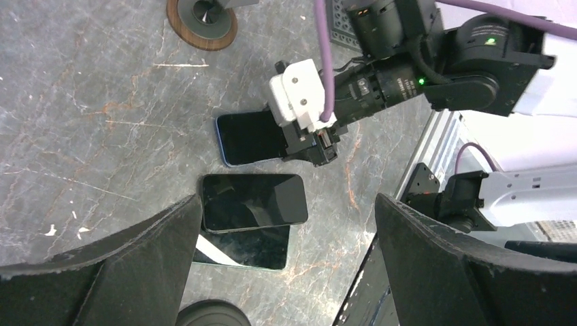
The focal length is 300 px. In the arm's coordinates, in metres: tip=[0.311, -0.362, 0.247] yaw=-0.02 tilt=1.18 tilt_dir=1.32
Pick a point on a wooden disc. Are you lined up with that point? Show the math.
Wooden disc: at (209, 44)
Going straight down, the gripper lands at: (195, 221)
Offset right in the image ~ -0.002 m
Offset up in the image ~ 0.230 m
Image right, in the arm's axes = (cos(yaw), sin(yaw)) = (cos(-0.02), sin(-0.02)) = (1.000, -0.020)
Image up, in the arm's axes = (-sin(yaw), cos(yaw)) = (0.020, 1.000)
Move = offset right * image right + offset up * image up = -0.002 * (1.000, -0.020) + 0.230 * (0.020, 1.000) = (0.003, 0.230) m
Goal = tip + move = (0.311, -0.362) + (0.003, 0.230) = (0.314, -0.132) m
Distance to move = sqrt(0.003**2 + 0.230**2) = 0.230 m
Lined up (within 0.02 m)? 0.230 >= 0.02, so no
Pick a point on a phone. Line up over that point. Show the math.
Phone: at (251, 202)
Going straight down, the gripper lands at: (195, 221)
Offset right in the image ~ 0.065 m
Offset up in the image ~ 0.024 m
Image right, in the arm's axes = (cos(yaw), sin(yaw)) = (cos(-0.02), sin(-0.02)) = (1.000, -0.020)
Image up, in the arm's axes = (-sin(yaw), cos(yaw)) = (0.020, 1.000)
Move = offset right * image right + offset up * image up = 0.065 * (1.000, -0.020) + 0.024 * (0.020, 1.000) = (0.065, 0.023) m
Goal = tip + move = (0.311, -0.362) + (0.065, 0.023) = (0.376, -0.339) m
Distance to move = sqrt(0.065**2 + 0.023**2) = 0.069 m
Already lined up (within 0.02 m)? 0.069 >= 0.02, so no
